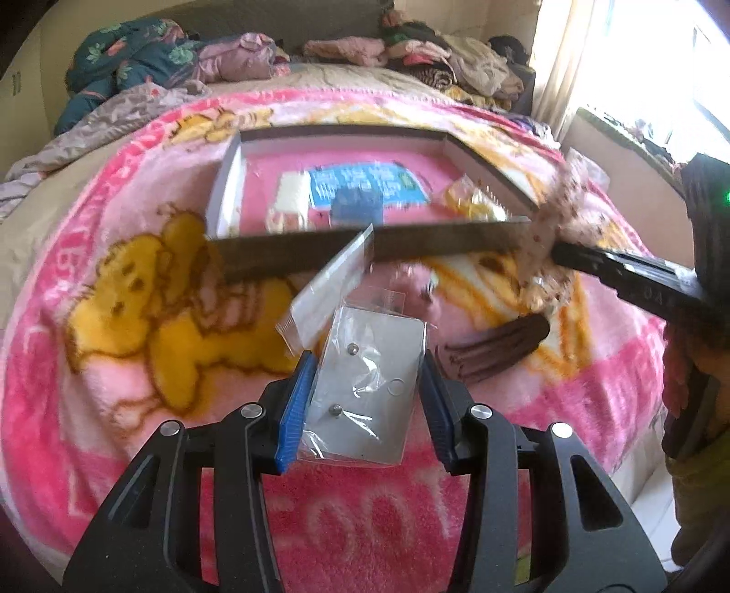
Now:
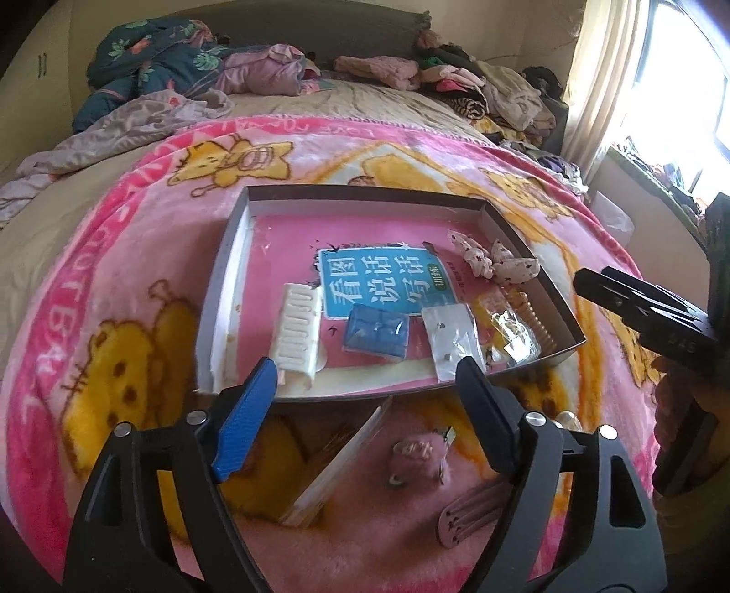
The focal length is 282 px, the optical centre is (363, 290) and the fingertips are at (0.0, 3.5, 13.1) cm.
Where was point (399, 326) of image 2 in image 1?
[376, 198]
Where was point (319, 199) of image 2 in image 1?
[302, 137]
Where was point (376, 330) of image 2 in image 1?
[356, 200]
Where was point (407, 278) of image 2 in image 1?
[381, 183]
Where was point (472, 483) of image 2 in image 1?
[464, 329]
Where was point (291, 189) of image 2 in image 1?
[278, 131]
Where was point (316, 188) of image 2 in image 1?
[299, 128]
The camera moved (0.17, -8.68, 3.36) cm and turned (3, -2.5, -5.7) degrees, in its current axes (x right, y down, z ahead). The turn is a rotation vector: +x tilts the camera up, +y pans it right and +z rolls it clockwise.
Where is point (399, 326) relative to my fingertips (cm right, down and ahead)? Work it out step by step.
Same point in image 1: (376, 198)
Lens distortion: small
With the camera's turn undone = (376, 198) rotated by (-3, 2.5, 5.7) degrees = (396, 216)
Parallax in y = 216 − 326 = -110 px
Pixels from centre = 216 − 290 = -74 px
Depth = (focal length × move down − pixels from centre × move ahead) / parallax = (282 × (-8.68) − (-74) × 3.36) / (-110) = (-2447.76 − (-248.64)) / (-110) = -2199.12 / (-110) = 20.0 cm
Right of the camera = (x − centre x) × depth / focal length = (399 − 363) × 20.0 / 282 = 2.6 cm
Down from the camera = (y − centre y) × depth / focal length = (326 − 290) × 20.0 / 282 = 2.6 cm
Offset = (right, down, depth) − fingertips = (2.6, 2.6, 20.0) − (0.0, 3.5, 13.1) = (2.6, -0.9, 6.9) cm
Between the fingers? no
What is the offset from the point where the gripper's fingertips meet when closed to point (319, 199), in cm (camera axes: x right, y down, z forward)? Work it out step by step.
Same point in image 1: (302, 137)
Lens distortion: too large to triangulate
Depth by eye ≈ 29.7 cm
Right of the camera ≈ -4.9 cm
Down from the camera ≈ -10.1 cm
Offset = (right, down, depth) − fingertips = (-4.9, -10.1, 29.7) − (0.0, 3.5, 13.1) = (-4.9, -13.6, 16.6) cm
Between the fingers? no
